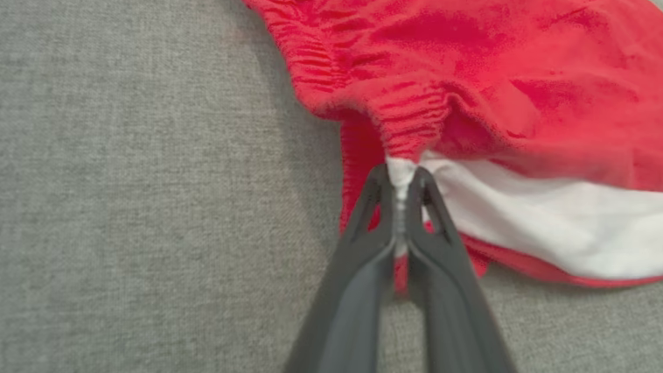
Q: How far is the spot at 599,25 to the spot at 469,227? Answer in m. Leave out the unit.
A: 0.14
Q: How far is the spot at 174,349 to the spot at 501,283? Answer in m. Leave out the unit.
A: 0.09
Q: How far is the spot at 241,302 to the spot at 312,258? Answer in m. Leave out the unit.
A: 0.02
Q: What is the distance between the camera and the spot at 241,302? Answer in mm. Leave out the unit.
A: 113
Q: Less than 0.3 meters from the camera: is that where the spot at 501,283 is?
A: yes
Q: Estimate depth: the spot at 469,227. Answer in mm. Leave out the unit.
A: 129
